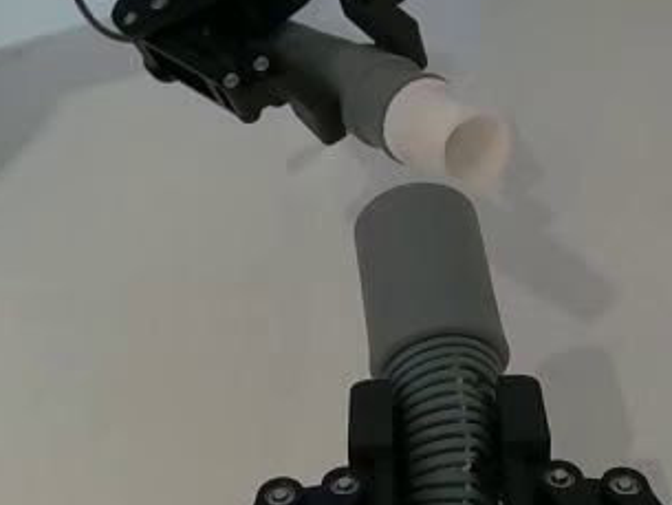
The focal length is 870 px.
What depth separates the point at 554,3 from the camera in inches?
23.32

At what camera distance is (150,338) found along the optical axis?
438 mm

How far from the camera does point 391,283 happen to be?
0.609ft

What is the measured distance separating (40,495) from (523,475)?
0.926 ft

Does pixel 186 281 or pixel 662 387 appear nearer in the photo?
pixel 662 387

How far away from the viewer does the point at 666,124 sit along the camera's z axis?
1.494ft

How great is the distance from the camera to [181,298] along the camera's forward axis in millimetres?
456

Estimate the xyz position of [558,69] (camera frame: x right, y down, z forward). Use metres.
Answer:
(0.136, -0.111, 0.526)

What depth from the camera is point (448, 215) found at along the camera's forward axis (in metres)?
0.195

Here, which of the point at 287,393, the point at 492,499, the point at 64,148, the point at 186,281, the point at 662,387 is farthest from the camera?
the point at 64,148

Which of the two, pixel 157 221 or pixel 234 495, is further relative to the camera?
pixel 157 221

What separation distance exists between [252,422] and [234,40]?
174 millimetres

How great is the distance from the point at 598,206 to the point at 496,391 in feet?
0.912

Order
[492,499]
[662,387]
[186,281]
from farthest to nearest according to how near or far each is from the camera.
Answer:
[186,281] → [662,387] → [492,499]

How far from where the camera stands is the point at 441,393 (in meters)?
0.168

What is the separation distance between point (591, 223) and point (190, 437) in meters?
0.213

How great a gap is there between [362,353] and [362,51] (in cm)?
17.2

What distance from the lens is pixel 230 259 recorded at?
18.51 inches

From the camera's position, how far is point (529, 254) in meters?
0.411

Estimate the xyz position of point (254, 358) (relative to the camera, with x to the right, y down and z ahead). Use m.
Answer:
(-0.038, 0.050, 0.408)

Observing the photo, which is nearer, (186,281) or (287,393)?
(287,393)

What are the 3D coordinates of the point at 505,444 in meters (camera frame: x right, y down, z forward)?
(0.031, 0.036, 0.157)

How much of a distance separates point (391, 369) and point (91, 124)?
0.510 m
